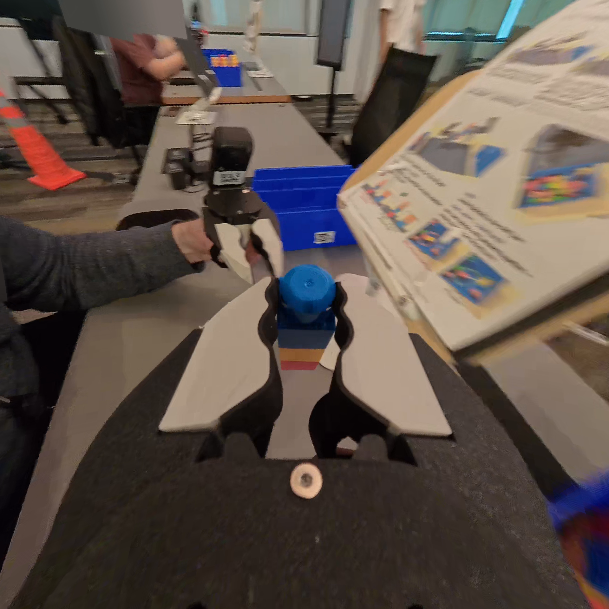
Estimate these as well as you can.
**Question:** Determine whether the spot at pixel (398, 94) or the spot at pixel (417, 19) is closer to the camera.
**Answer:** spot at pixel (398, 94)

**Question:** Work out whether the spot at pixel (554, 380) or the spot at pixel (536, 121) is the more distant one.
**Answer:** spot at pixel (554, 380)

**Question:** Find the distance between the spot at pixel (103, 149) and the camera. Answer in centimetres. Just the number.
**Answer:** 277.1

**Question:** What's the camera depth reading for the spot at pixel (230, 138), in centimetres? Just the number.
**Answer:** 27.2

**Question:** What's the z-distance of the spot at pixel (121, 151) from the camera, in centimetres? Just the number.
**Answer:** 274.6

